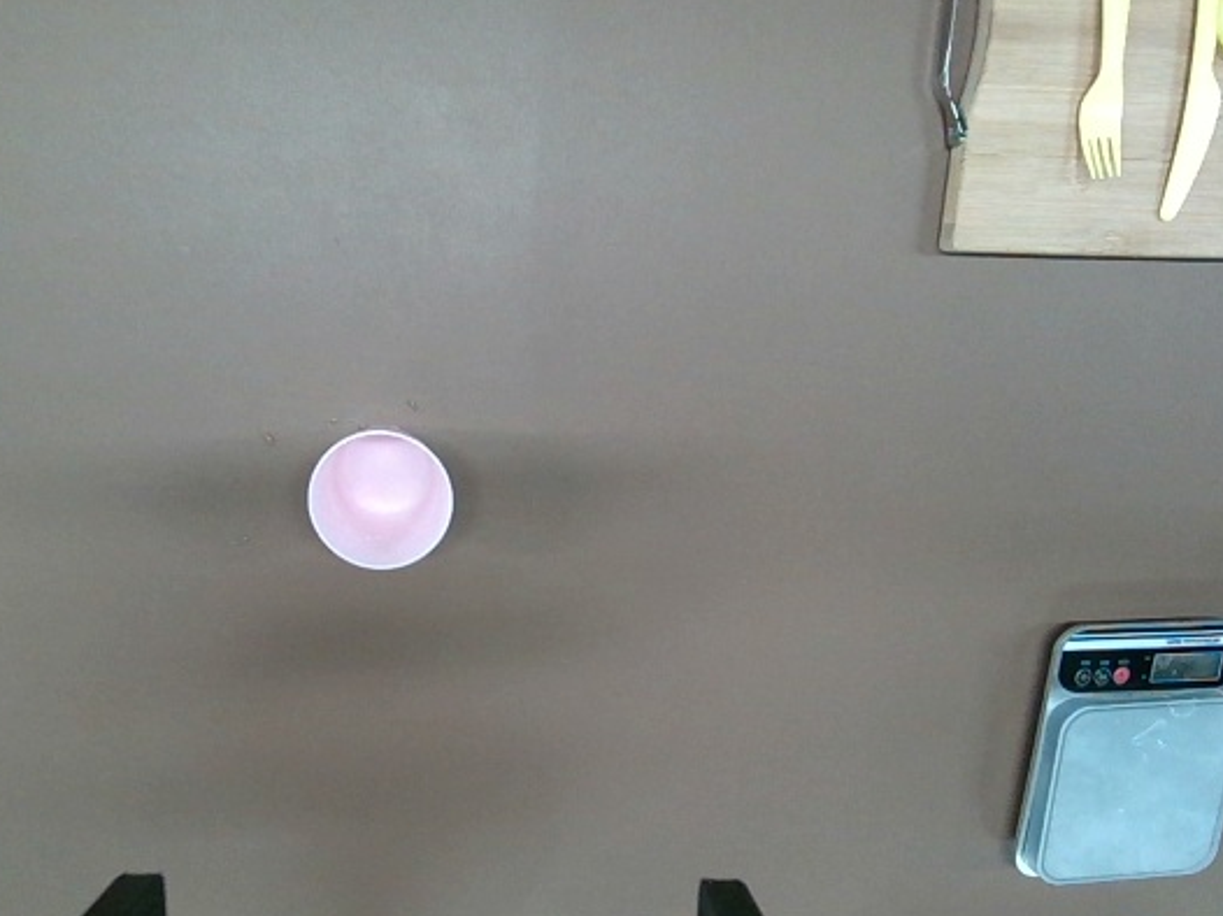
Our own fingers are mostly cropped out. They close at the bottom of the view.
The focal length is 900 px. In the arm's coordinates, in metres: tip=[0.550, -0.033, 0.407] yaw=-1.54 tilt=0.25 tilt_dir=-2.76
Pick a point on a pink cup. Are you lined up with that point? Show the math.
Pink cup: at (380, 489)
Going straight down, the gripper lands at: (417, 453)
Offset right in the picture ≈ -0.024 m
Offset up in the picture ≈ -0.022 m
Picture right, in the arm's axes = (cos(yaw), sin(yaw)) = (cos(-1.54), sin(-1.54)) = (0.031, -1.000)
Picture up, in the arm's axes = (-sin(yaw), cos(yaw)) = (1.000, 0.031)
Move = offset right * picture right + offset up * picture up = -0.024 * (0.031, -1.000) + (-0.022) * (1.000, 0.031) = (-0.023, 0.023) m
Target = tip + move = (0.550, -0.033) + (-0.023, 0.023) = (0.527, -0.010) m
Length of the move = sqrt((-0.023)^2 + 0.023^2) = 0.033 m
Lined up (within 0.02 m)? 0.033 >= 0.02, so no
